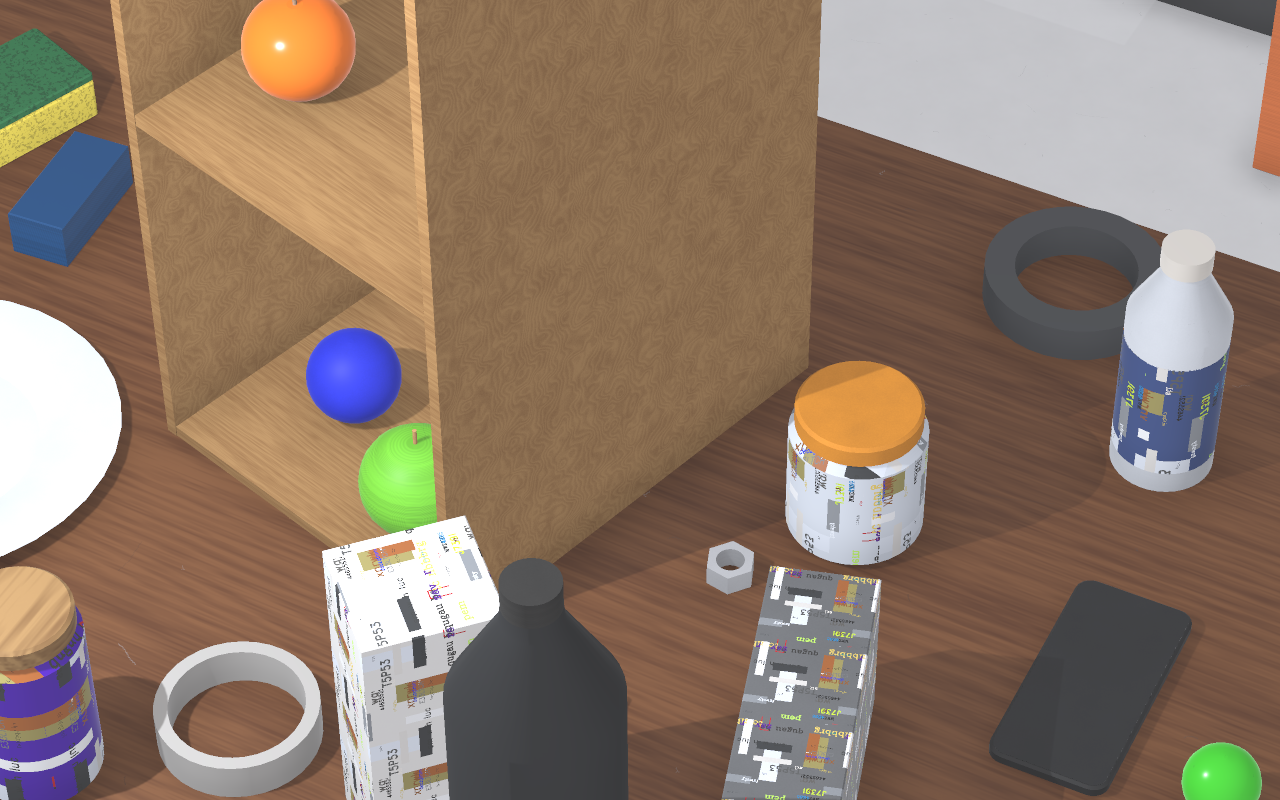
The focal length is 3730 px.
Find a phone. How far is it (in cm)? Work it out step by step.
Location: (1090, 688)
Edges: (1036, 658), (1146, 716)
Apparent size = √((1146 - 1036)² + (716 - 658)²) = 124 px
Real size ≈ 7.0 cm
Depth = focal length × real size / apparent size = 3730 × 7.0 / 124 = 210.6 cm
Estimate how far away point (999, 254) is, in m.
2.301
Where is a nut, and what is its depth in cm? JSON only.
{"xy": [733, 558], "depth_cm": 214.6}
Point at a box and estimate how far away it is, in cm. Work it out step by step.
Location: (70, 198)
Edges: (26, 254), (114, 142)
Apparent size = √((114 - 26)² + (254 - 142)²) = 142 px
Real size ≈ 9.3 cm
Depth = focal length × real size / apparent size = 3730 × 9.3 / 142 = 244.3 cm
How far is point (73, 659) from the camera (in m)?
1.963
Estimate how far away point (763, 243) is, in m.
2.150
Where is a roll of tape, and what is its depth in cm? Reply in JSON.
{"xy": [1056, 240], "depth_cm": 232.6}
